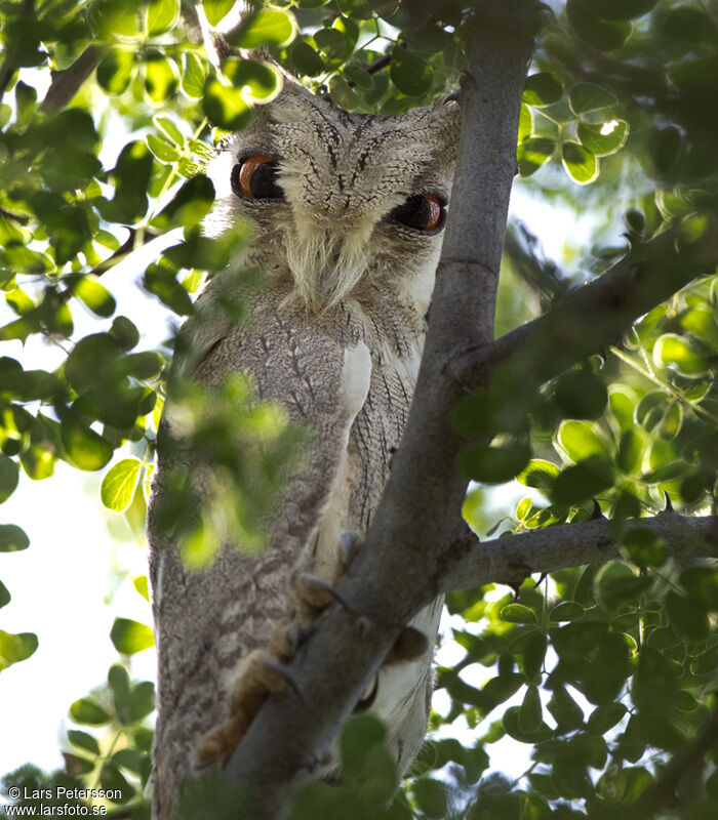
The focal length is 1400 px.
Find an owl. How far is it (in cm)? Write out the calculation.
Pixel: (327, 384)
Opposite edges: (168, 815), (353, 113)
Size in pixels = sqrt((353 - 168)^2 + (815 - 113)^2) = 726 px
Actual size: about 23.0 cm
Depth = focal length * actual size / size in pixels = 1400 * 23.0 / 726 = 44.4 cm
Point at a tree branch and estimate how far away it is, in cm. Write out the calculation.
Pixel: (589, 313)
Opposite edges: (464, 384), (712, 241)
Size in pixels = sqrt((712 - 464)^2 + (384 - 241)^2) = 286 px
Actual size: about 7.0 cm
Depth = focal length * actual size / size in pixels = 1400 * 7.0 / 286 = 34.3 cm
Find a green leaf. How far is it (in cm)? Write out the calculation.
Pixel: (493, 461)
Opposite edges: (459, 463), (530, 456)
Size in pixels = sqrt((530 - 459)^2 + (463 - 456)^2) = 71 px
Actual size: about 1.7 cm
Depth = focal length * actual size / size in pixels = 1400 * 1.7 / 71 = 33.5 cm
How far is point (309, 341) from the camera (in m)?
0.447
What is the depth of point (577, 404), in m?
0.337
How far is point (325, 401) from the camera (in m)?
0.425
